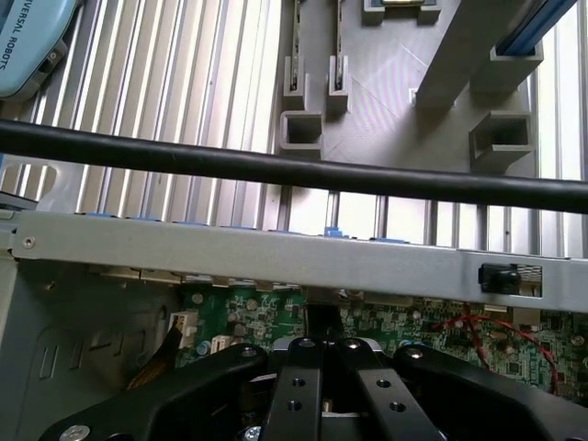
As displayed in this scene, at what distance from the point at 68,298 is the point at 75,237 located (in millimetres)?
50

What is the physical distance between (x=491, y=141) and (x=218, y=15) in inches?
10.33

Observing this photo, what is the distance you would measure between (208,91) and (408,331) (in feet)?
0.837

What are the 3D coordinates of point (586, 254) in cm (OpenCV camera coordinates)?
(22.5, 2.3, 27.4)

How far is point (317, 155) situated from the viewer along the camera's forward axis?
0.891 feet

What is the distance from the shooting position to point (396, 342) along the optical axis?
0.836ft

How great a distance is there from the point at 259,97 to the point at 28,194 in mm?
217

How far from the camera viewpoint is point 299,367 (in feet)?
0.324

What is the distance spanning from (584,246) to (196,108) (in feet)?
1.092

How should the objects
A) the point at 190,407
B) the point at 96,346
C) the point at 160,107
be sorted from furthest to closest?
the point at 160,107
the point at 96,346
the point at 190,407

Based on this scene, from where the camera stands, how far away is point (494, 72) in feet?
0.879

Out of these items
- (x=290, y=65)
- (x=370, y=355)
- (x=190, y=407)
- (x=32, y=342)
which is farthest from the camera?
(x=290, y=65)

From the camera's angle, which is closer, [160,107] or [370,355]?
[370,355]

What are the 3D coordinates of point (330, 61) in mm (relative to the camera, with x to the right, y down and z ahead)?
(29, -130, 286)

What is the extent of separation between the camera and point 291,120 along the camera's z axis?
269 mm

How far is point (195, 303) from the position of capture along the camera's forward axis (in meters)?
0.273

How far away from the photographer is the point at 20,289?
13.4 centimetres

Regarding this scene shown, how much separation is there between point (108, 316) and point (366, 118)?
235mm

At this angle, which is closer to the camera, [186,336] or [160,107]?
[186,336]

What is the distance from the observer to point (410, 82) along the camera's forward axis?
0.302 meters

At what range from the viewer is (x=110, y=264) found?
12.5cm

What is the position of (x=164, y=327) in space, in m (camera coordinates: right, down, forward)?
(-0.094, 0.075, 0.263)

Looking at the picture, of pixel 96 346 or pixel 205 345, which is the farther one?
pixel 205 345
